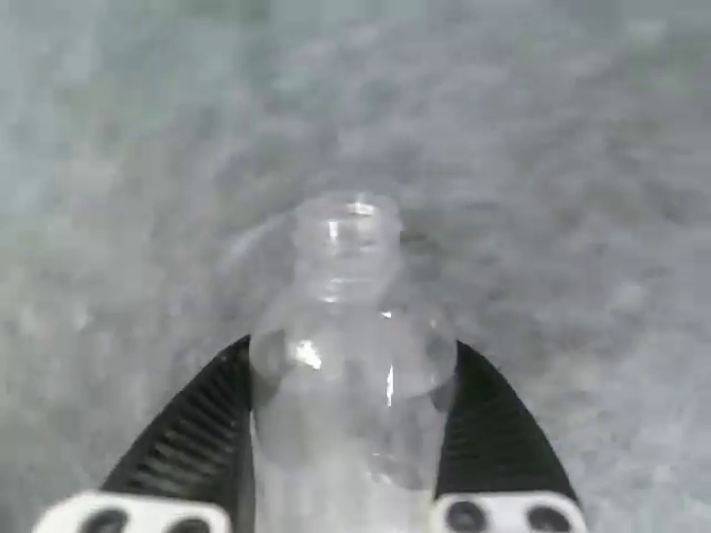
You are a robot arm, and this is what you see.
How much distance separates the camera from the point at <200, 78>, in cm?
10.2 cm
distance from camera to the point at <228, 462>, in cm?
8.9 cm
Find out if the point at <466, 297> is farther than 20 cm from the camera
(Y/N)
N
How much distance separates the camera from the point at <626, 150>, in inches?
4.2 in
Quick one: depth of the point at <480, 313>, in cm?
12.2 cm
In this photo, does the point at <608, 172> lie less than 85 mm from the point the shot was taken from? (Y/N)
N
